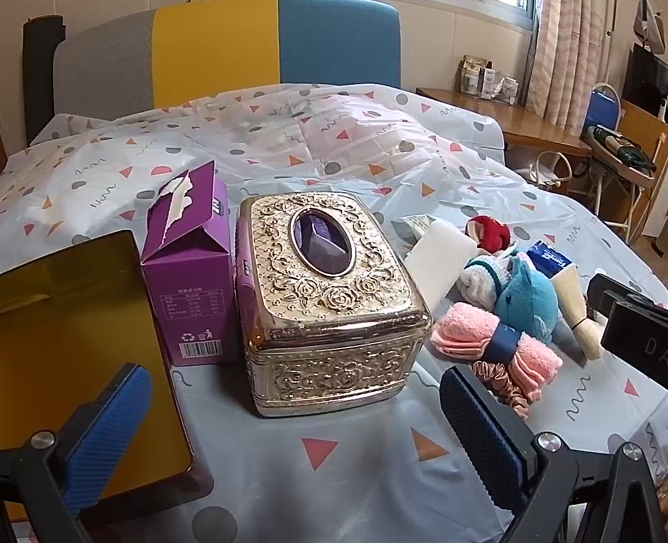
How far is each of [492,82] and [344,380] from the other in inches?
58.41

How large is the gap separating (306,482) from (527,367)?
0.207 metres

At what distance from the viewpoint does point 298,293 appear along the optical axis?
21.5 centimetres

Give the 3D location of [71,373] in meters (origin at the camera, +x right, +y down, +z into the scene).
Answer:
(-0.240, 0.098, 0.244)

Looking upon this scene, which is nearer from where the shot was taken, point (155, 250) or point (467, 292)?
point (155, 250)

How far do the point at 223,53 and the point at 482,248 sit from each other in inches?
34.70

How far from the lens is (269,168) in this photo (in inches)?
24.49

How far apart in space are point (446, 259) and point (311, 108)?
21.95 inches

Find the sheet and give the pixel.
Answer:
(343,502)

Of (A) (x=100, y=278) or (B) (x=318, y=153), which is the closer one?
(A) (x=100, y=278)

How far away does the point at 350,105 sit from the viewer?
719 millimetres

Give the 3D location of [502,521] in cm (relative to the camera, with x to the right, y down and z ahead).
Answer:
(13.4, 18.7, 18.9)

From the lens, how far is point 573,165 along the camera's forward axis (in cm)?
100.7

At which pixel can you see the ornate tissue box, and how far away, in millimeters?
[332, 304], 212 millimeters

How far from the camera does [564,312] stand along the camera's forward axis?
317mm

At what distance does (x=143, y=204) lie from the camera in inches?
18.57

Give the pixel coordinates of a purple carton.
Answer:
(191, 276)

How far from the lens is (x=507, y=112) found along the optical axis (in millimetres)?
1117

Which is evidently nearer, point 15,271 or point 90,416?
point 90,416

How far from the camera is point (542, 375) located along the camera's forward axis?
0.264 meters
